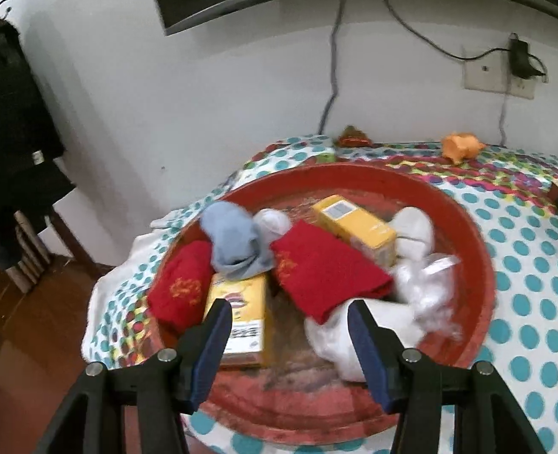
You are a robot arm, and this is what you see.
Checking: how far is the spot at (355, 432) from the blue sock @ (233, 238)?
~170 millimetres
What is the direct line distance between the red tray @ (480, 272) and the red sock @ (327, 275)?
~134 millimetres
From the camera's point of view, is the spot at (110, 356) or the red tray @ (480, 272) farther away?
the spot at (110, 356)
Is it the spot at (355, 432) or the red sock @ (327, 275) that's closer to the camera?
the spot at (355, 432)
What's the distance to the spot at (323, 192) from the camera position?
~364 millimetres
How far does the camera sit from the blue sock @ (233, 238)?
~216 millimetres
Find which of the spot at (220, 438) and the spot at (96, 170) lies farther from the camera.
the spot at (96, 170)
